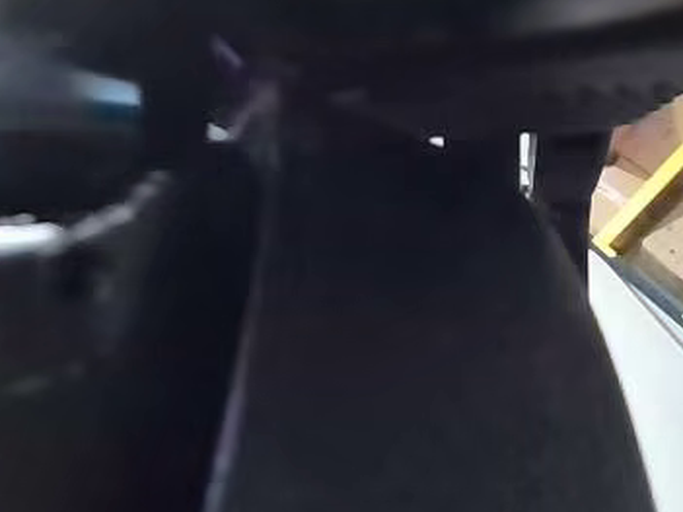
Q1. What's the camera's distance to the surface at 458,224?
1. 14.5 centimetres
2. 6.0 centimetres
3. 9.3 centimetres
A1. 2.

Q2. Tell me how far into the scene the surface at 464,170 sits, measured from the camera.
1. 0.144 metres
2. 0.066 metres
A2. 2.

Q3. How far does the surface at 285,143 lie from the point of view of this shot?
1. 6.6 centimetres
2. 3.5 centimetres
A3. 1.

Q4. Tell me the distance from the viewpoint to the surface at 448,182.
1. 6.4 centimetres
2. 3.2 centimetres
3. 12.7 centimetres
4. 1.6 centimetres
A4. 1.

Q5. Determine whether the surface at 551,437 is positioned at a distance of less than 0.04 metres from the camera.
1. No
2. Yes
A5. 1.

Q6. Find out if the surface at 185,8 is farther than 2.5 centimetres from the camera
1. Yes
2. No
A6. 1.

